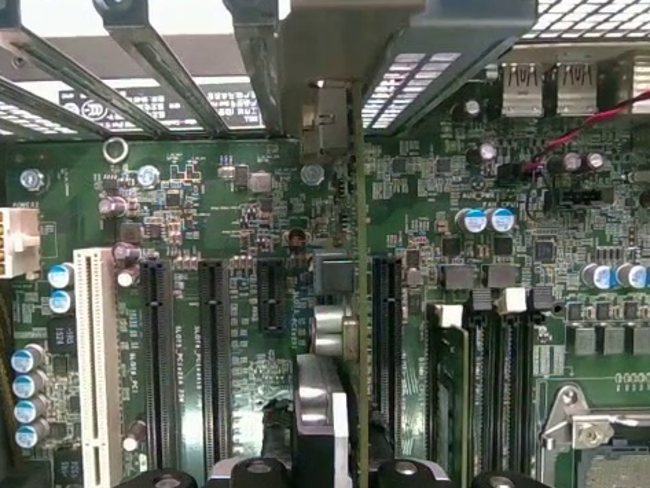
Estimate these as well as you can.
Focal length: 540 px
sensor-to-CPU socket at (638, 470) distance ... 201 millimeters
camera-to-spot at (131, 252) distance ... 185 millimeters
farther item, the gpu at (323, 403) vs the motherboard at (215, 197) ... the motherboard
